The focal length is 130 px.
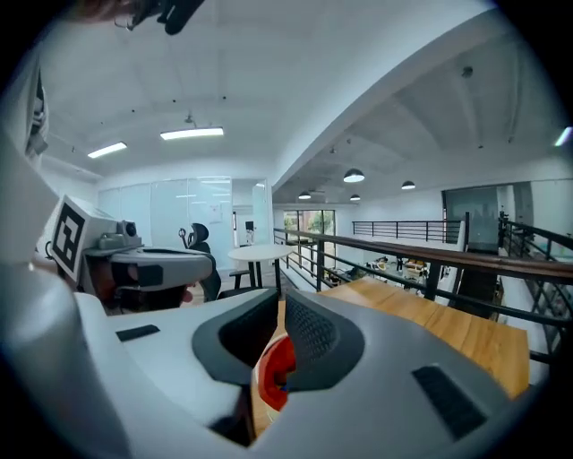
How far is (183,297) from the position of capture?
0.136 meters

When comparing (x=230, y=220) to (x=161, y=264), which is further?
(x=230, y=220)

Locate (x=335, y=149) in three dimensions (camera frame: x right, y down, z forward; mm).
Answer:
(1375, -1994, 3151)

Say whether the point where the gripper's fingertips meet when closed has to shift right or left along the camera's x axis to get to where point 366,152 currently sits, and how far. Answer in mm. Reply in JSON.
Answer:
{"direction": "right", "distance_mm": 2955}

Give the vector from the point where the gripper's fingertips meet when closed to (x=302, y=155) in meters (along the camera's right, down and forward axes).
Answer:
(0.295, -1.097, 1.780)

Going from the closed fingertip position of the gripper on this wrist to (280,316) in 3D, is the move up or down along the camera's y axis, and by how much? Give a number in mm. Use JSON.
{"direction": "down", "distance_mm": 372}

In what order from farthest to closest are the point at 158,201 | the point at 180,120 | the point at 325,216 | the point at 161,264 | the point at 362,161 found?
the point at 325,216 > the point at 362,161 > the point at 158,201 > the point at 180,120 > the point at 161,264

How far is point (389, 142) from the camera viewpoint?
126.99 inches

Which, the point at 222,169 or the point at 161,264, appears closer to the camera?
the point at 161,264

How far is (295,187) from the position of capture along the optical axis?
625.3 centimetres

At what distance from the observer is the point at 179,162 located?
111.06 inches

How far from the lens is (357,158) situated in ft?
14.473

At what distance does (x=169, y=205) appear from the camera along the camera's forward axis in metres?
2.839

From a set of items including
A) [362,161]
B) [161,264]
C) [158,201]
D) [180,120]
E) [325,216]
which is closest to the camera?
[161,264]

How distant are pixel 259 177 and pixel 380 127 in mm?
3586

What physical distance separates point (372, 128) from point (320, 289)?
4.085 metres

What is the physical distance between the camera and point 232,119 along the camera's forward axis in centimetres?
255.6

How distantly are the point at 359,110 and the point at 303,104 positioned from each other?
1.113m

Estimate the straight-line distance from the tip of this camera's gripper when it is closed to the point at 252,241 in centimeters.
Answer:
602.8

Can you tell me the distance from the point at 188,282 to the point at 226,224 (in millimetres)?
3449

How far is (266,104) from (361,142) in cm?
304.5

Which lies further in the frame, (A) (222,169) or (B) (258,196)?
(B) (258,196)

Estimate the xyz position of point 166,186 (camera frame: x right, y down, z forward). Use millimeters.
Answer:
(-3016, -985, 2775)

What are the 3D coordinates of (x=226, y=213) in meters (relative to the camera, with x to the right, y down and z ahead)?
(-1.429, -0.288, 3.294)

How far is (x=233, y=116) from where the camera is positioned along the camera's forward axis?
2476mm

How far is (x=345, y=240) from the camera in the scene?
49.31 inches

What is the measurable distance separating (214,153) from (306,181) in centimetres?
440.1
